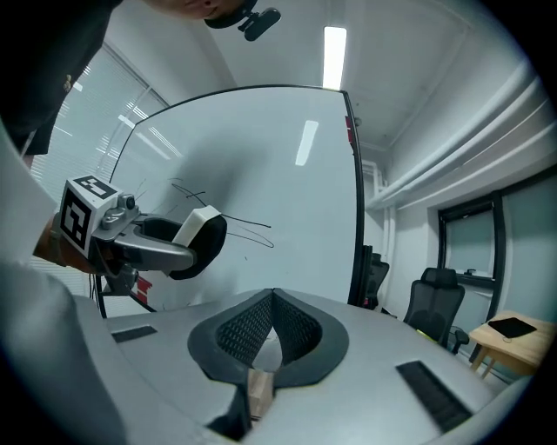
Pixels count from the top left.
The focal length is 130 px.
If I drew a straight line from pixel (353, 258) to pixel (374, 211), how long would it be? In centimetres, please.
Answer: 244.1 centimetres
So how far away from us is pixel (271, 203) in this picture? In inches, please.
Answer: 12.5 inches
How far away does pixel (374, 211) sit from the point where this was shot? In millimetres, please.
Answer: 2097 millimetres
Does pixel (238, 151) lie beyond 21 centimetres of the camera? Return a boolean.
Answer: True
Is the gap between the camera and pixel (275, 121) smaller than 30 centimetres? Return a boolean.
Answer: False
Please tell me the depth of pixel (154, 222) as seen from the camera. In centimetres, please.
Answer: 16.2 centimetres
